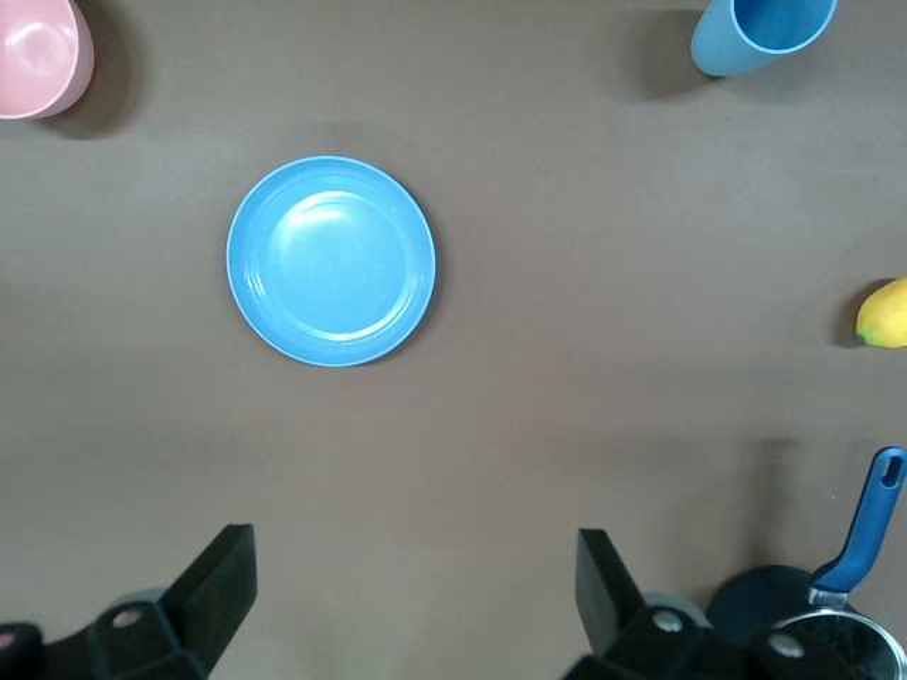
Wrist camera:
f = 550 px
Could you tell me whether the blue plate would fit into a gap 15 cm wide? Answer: No
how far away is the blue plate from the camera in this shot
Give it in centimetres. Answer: 54.1 cm
